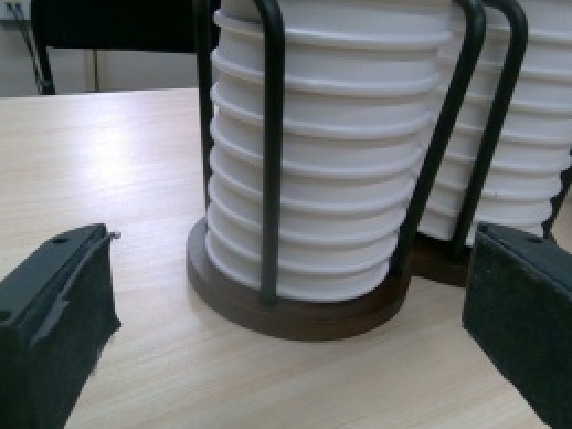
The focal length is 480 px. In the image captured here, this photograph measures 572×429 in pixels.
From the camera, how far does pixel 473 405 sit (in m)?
0.176

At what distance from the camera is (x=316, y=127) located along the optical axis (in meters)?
0.162

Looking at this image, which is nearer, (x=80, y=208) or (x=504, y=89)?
(x=504, y=89)

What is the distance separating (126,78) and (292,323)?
1.501 meters

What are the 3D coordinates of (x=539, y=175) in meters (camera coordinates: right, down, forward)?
(0.114, -0.017, 0.228)

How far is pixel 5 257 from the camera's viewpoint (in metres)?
0.216

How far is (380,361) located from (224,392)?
63 millimetres

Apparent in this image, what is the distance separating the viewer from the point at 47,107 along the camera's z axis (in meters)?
0.423

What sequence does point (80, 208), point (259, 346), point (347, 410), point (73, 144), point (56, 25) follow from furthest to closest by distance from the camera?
1. point (56, 25)
2. point (73, 144)
3. point (80, 208)
4. point (259, 346)
5. point (347, 410)

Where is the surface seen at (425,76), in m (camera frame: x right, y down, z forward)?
(0.047, -0.047, 0.169)

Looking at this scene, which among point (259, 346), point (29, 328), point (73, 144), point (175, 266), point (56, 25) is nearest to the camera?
point (29, 328)

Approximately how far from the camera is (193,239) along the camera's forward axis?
23.2 centimetres

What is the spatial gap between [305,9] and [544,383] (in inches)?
4.61

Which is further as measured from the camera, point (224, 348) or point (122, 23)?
point (122, 23)

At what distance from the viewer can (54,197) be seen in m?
0.274

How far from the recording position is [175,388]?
0.164 m

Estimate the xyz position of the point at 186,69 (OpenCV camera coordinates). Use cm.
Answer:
(-33.9, -49.0, 160.6)

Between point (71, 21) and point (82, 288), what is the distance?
997 millimetres

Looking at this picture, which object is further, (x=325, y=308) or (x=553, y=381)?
(x=325, y=308)

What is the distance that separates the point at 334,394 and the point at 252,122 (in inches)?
3.96

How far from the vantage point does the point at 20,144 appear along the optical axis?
337mm

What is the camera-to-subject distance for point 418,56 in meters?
0.161

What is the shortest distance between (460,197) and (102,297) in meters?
0.186
